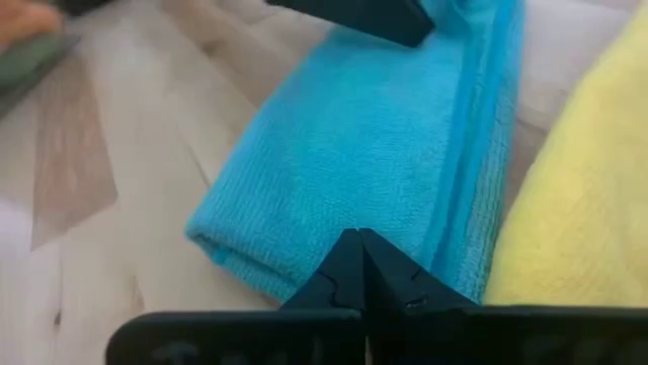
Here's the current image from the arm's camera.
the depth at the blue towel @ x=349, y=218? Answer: 11.9 cm
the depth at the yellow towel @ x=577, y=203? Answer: 9.8 cm
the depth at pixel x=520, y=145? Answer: 12.9 cm
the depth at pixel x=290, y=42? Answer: 21.6 cm
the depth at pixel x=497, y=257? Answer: 10.1 cm
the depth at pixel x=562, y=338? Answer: 3.5 cm
